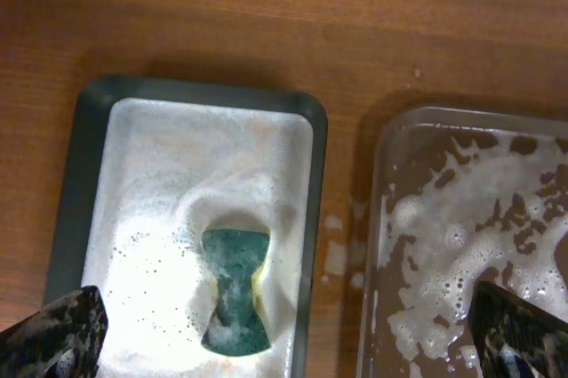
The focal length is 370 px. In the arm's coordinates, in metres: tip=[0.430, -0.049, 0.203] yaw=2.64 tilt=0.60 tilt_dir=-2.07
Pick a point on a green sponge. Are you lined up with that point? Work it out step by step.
Green sponge: at (234, 338)
Spot straight below the gripper: (287, 252)
Offset right in the image: about -0.035 m
Offset up in the image: about -0.058 m
Image right, in the arm's axes = (cos(yaw), sin(yaw)) = (cos(2.64), sin(2.64)) = (-0.877, 0.481)
Image up, in the arm's axes = (-sin(yaw), cos(yaw)) = (-0.481, -0.877)
Move = offset right * image right + offset up * image up = -0.035 * (-0.877, 0.481) + (-0.058) * (-0.481, -0.877) = (0.059, 0.034) m
New position = tip + move = (0.430, -0.049) + (0.059, 0.034) = (0.489, -0.015) m
Length of the move = sqrt(0.059^2 + 0.034^2) = 0.068 m
Lined up (within 0.02 m)? 0.068 >= 0.02, so no
